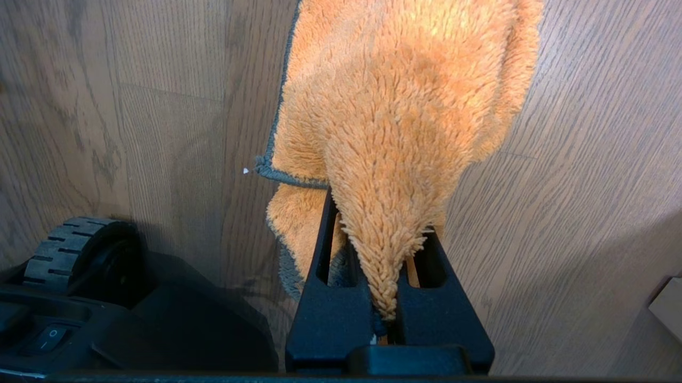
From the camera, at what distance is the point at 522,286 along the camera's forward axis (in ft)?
1.570

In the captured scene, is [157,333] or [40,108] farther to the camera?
[40,108]

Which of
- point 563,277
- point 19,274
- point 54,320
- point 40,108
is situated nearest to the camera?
point 54,320

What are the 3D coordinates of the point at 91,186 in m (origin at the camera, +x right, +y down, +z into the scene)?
(-0.335, -0.006, 0.457)

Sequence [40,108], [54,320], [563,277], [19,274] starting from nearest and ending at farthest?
[54,320] < [19,274] < [40,108] < [563,277]

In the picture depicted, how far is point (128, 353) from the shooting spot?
0.966 ft

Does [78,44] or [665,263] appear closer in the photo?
[78,44]

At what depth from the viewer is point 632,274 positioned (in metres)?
0.460

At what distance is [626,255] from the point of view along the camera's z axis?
17.61 inches

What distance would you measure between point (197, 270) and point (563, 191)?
51.0 centimetres

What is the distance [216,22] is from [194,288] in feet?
1.228

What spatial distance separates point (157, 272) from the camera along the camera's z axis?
1.668ft

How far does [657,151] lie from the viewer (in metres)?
0.390

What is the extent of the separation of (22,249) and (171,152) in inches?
12.39

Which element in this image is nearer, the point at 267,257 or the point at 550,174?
the point at 550,174

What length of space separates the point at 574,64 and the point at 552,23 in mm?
51

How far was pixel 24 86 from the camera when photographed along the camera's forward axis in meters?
0.407

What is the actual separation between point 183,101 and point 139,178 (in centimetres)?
12.9

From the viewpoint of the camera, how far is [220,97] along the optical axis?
0.395m

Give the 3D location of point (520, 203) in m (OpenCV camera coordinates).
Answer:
(0.231, 0.015, 0.425)

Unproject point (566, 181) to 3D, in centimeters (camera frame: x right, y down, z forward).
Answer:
(28.1, -1.2, 41.1)

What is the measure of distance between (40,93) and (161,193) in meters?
0.180

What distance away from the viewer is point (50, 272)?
364 millimetres
